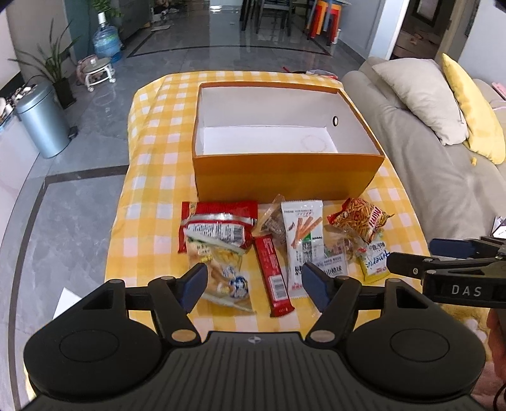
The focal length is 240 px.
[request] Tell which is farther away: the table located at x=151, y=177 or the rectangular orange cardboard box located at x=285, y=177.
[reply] table
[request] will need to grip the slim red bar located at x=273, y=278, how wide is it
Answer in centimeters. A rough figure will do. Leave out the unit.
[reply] 3
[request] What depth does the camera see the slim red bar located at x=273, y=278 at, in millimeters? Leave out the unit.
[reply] 316
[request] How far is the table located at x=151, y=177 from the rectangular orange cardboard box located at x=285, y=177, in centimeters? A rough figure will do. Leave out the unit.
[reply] 24
